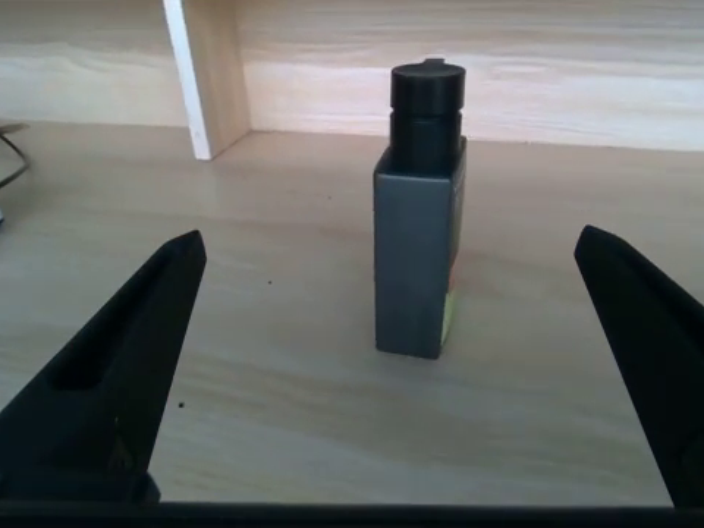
Comparing the black cap near x=427, y=91 and the spot at x=521, y=346, the smaller distance from the camera belongs to the black cap near x=427, y=91.
The camera sees the spot at x=499, y=154 at a depth of 47.3 cm.
In the real scene, the spot at x=113, y=30 and the black cap near x=427, y=91 are separated by 51.4 cm, point to point.
Between the spot at x=404, y=88 and the spot at x=113, y=30, the one that comes first in depth is the spot at x=404, y=88.
The camera is separated from the spot at x=556, y=342 by 25.9 cm.
Of the two, the spot at x=220, y=33 and the spot at x=286, y=292, the farther is the spot at x=220, y=33.
A string stretched from the spot at x=220, y=33 to the spot at x=521, y=346 would measure 43.5 cm.
